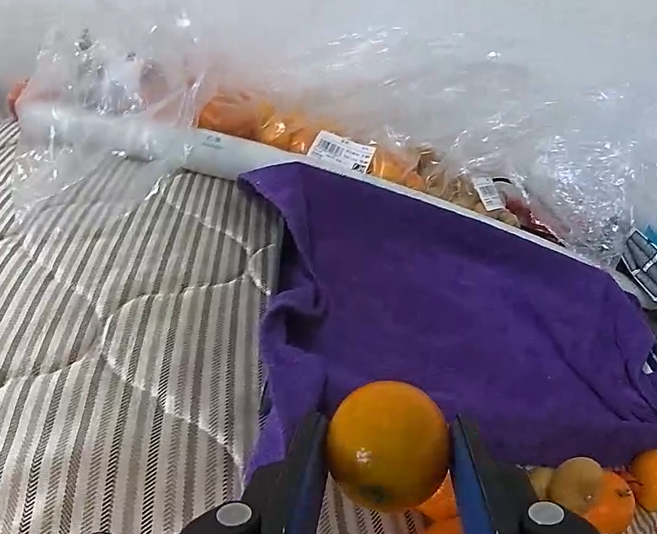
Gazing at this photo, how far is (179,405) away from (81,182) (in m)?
0.197

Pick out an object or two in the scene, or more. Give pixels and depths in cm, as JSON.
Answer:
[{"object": "purple towel-covered tray", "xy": [456, 313], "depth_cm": 31.2}]

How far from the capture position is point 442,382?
0.250 m

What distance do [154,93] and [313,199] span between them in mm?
140

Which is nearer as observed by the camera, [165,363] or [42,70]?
[165,363]

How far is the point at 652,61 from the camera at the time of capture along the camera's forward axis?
48.2 cm

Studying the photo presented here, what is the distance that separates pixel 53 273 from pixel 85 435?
0.106 meters

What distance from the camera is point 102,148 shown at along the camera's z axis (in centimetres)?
30.3

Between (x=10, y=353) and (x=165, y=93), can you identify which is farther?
(x=165, y=93)

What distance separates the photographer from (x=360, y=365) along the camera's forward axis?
240mm

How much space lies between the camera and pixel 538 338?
0.321m

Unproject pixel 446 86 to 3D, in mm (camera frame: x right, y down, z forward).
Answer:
(120, -195, 459)

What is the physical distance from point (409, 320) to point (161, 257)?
15.8cm

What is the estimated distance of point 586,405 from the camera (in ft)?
0.895

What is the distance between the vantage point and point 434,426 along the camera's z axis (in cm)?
10.4

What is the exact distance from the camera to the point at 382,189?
1.177 ft

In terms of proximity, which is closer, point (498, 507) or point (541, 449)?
point (498, 507)

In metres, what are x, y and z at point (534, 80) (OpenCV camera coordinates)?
(0.229, -0.221, 0.467)
